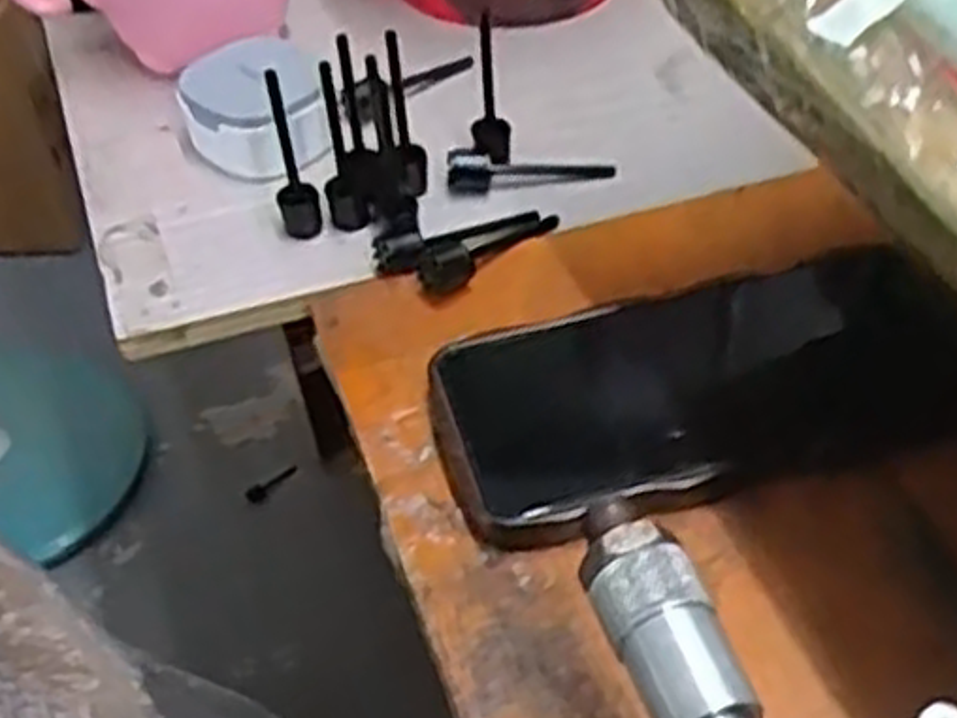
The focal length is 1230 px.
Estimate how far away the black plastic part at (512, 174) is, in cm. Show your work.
Edges: (446, 173), (616, 173)
Physical size ≈ 6.5 cm
Size in pixels = 616 - 446 = 170 px
Depth = focal length × physical size / size in pixels = 1230 × 6.5 / 170 = 47.0 cm
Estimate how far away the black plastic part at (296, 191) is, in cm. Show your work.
Edges: (265, 72), (309, 241)
Physical size ≈ 6.1 cm
Size in pixels = √((309 - 265)² + (241 - 72)²) = 175 px
Depth = focal length × physical size / size in pixels = 1230 × 6.1 / 175 = 42.9 cm
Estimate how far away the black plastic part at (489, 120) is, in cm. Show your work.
Edges: (489, 14), (489, 159)
Physical size ≈ 5.4 cm
Size in pixels = 159 - 14 = 145 px
Depth = focal length × physical size / size in pixels = 1230 × 5.4 / 145 = 45.8 cm
